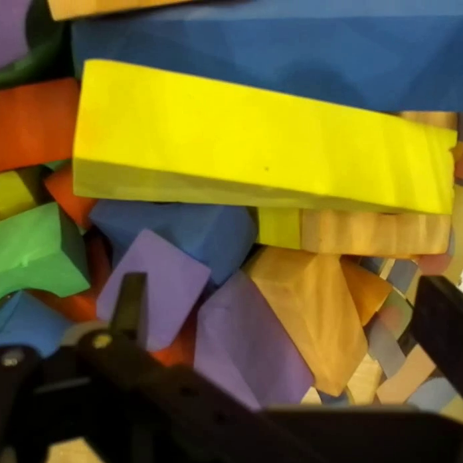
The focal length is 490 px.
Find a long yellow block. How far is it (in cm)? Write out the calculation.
Location: (263, 139)
Opposite edges: (75, 127), (452, 154)
Apparent size = √((452 − 75)² + (154 − 127)²) = 378 px
Actual size ≈ 15.0 cm
Distance from the camera = focal length × actual size / apparent size = 490 × 15.0 / 378 = 19.4 cm
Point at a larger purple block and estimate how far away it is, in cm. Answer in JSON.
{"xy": [249, 346], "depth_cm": 24.1}
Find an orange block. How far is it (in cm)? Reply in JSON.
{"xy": [309, 313], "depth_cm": 24.1}
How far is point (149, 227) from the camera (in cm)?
23.0
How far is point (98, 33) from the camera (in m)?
0.198
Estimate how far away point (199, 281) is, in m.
0.219
